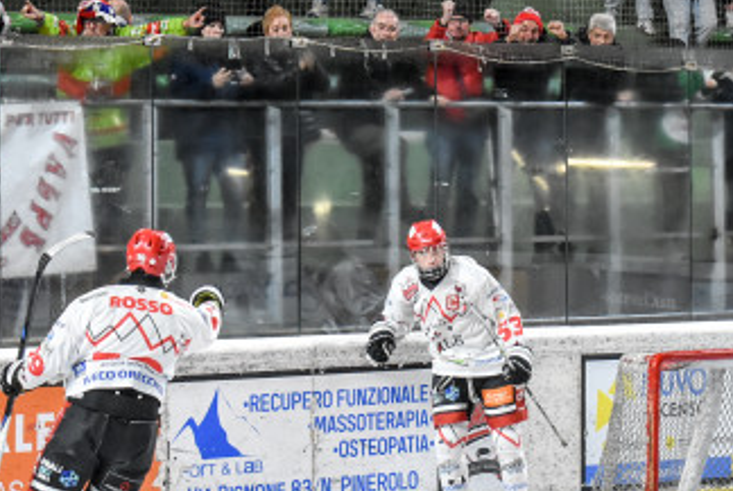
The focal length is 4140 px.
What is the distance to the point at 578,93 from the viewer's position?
19806 mm

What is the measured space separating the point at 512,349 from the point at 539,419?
5.27 ft

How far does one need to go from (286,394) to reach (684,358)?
3.13 metres

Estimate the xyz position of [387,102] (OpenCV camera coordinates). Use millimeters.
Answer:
(98, -650, 18894)

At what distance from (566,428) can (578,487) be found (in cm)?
31

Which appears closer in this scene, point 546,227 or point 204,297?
point 204,297

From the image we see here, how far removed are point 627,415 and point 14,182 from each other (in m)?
3.17

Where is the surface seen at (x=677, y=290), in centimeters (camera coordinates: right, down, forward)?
(152, 22, 2015)

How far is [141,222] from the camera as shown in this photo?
58.4 ft

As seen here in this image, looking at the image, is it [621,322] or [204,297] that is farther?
[621,322]

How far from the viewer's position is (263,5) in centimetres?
2044

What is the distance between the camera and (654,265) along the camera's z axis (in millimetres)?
20142

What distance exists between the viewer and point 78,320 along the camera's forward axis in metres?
14.6

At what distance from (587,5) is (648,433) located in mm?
6233

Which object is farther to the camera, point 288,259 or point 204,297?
point 288,259

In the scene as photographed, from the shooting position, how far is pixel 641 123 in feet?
65.9

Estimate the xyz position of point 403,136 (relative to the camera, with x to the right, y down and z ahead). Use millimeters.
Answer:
(171, -497, 18952)

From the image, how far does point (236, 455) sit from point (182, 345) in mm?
2840

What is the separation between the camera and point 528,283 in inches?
765

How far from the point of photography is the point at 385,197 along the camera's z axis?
61.9ft

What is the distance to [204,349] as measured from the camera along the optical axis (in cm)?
1611
